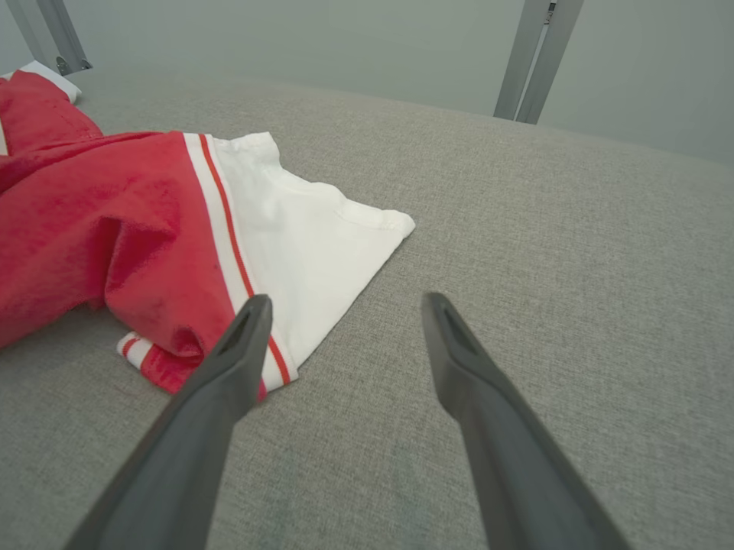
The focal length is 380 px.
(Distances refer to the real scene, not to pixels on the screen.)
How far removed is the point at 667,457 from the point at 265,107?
394mm

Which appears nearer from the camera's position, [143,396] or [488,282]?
[143,396]

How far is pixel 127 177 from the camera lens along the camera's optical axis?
17.8 centimetres

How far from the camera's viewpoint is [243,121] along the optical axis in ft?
1.133

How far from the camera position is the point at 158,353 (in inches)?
6.75

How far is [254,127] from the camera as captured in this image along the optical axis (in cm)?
33.4

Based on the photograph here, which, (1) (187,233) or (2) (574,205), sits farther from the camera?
(2) (574,205)

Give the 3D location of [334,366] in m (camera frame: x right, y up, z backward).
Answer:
(-0.016, -0.045, -0.184)

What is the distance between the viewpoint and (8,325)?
15.6 cm

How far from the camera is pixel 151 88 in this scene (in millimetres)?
403

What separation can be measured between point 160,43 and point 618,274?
944 mm

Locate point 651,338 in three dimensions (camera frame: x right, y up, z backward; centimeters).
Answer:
(14.6, -3.2, -20.4)

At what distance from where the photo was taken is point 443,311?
0.099 metres

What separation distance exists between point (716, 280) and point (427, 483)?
21.5cm

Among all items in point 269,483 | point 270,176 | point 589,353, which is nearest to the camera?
point 269,483

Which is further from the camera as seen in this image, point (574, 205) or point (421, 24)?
point (421, 24)

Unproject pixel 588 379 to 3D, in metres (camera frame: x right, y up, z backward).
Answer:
(0.104, -0.050, -0.187)

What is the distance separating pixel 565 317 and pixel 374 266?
0.345 feet

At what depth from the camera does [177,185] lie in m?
0.184

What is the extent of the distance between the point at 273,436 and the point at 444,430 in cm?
7.5

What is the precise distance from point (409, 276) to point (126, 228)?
0.149 meters

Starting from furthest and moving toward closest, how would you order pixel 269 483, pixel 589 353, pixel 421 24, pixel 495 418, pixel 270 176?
pixel 421 24 → pixel 270 176 → pixel 589 353 → pixel 269 483 → pixel 495 418

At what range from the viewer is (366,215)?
0.814 ft
